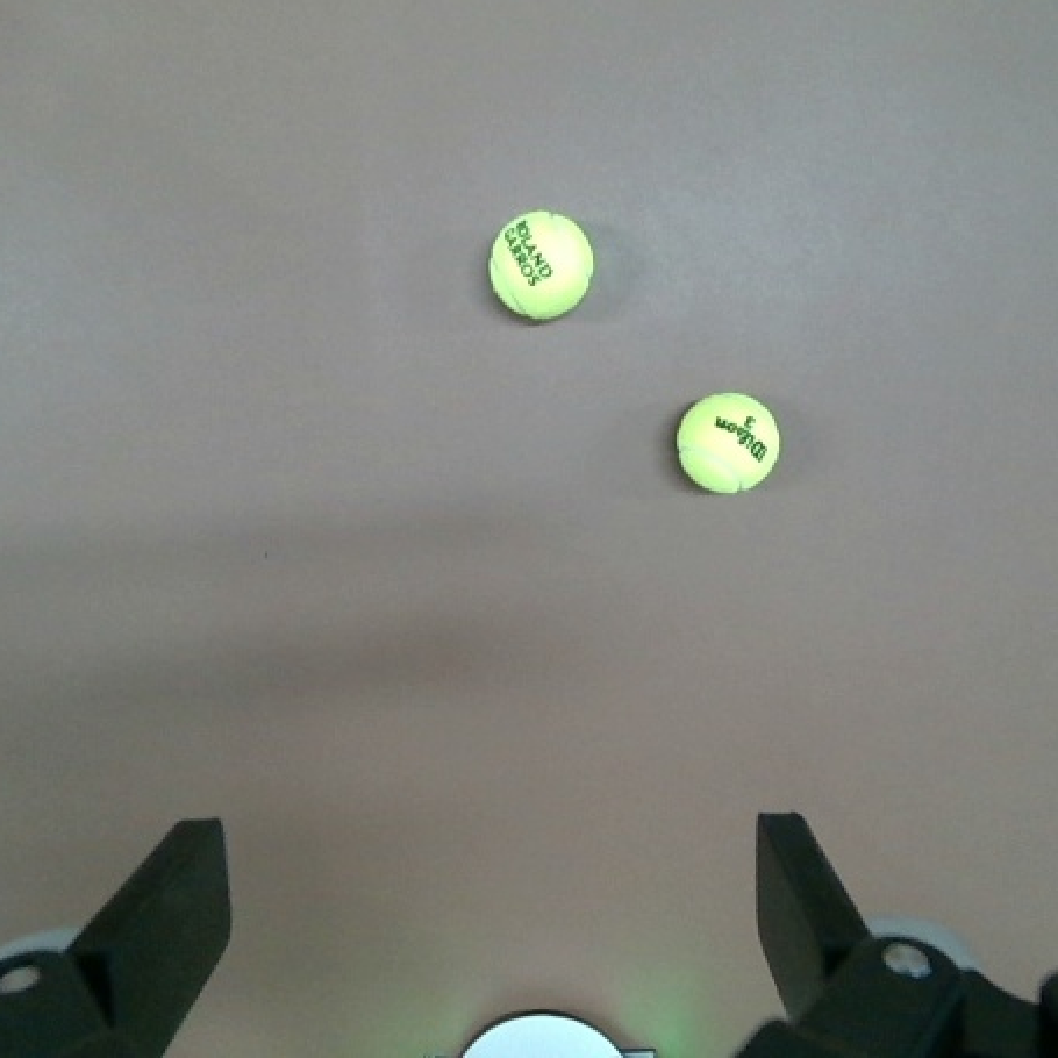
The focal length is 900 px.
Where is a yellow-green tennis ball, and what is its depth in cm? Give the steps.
Location: (542, 254)
Edges: (540, 212), (540, 319)
Span in pixels = 319 - 212 = 107 px
True span ≈ 6.7 cm
Distance = focal length · true span / span in pixels = 900 · 6.7 / 107 = 56.4 cm
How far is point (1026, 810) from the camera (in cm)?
68.7
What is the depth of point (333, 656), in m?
0.67
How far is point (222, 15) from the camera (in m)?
0.60
